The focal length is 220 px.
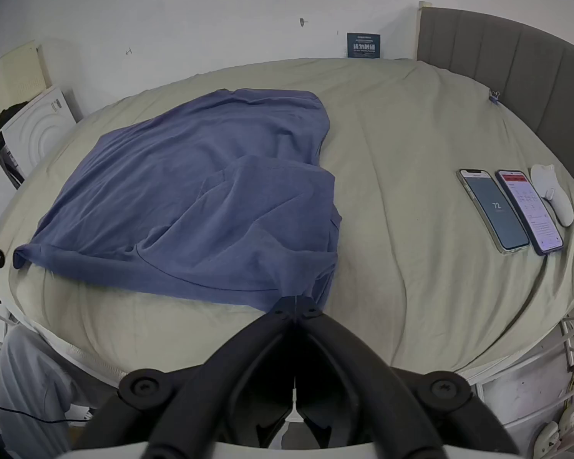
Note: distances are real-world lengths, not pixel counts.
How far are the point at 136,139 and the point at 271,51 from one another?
33.55 inches

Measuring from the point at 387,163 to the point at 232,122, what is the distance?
0.28m

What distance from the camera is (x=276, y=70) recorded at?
0.63 m

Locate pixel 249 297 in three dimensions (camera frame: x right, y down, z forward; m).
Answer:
(-0.029, 0.052, 0.162)

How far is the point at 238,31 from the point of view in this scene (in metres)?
0.74

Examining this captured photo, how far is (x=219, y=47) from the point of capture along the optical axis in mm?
800

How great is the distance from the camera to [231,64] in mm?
874

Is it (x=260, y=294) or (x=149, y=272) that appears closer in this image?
(x=260, y=294)

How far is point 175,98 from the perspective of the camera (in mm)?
584

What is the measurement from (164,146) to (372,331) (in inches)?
16.49

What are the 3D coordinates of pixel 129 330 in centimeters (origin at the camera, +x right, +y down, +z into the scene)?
(-16.5, 11.1, 17.7)

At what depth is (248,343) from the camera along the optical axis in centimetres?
7.4

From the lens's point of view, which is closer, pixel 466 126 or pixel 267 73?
pixel 466 126

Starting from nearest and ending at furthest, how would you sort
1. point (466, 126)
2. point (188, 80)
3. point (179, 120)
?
point (466, 126)
point (179, 120)
point (188, 80)

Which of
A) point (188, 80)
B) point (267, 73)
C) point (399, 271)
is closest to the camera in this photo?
point (399, 271)

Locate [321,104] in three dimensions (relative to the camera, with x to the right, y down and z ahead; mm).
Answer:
(65, -238, 368)

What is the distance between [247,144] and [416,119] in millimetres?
322

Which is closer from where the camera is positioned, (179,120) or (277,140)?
(277,140)

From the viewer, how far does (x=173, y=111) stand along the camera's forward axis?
417 millimetres

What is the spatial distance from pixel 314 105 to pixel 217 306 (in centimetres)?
37.0

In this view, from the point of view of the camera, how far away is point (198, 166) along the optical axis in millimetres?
299

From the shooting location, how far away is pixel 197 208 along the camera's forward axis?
201 millimetres

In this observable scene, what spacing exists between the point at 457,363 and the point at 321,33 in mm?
1226
